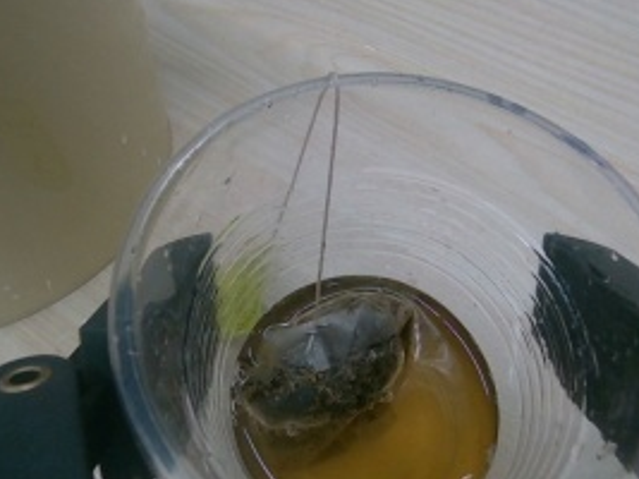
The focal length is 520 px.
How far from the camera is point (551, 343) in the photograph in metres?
0.107

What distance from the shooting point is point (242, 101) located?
21.0cm

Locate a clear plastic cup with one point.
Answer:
(410,305)

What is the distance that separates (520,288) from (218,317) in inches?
2.79

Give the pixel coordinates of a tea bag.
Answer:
(319,358)

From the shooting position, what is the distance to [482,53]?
0.760ft

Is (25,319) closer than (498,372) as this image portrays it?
No

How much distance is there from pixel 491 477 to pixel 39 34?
13.7 centimetres

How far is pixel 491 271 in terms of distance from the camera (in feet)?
0.421

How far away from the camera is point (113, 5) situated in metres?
0.130

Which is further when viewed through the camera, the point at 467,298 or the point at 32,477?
the point at 467,298

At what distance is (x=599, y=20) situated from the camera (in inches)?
9.83

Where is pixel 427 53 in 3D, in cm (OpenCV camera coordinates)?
(4.8, -8.3, 23.0)

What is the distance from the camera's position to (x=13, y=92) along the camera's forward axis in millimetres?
113

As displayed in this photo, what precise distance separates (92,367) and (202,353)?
44 millimetres

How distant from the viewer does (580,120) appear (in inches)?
8.33

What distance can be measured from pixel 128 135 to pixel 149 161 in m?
0.019

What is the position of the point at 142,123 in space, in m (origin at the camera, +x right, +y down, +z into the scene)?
(-0.055, -0.036, 0.162)

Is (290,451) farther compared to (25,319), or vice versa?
(25,319)
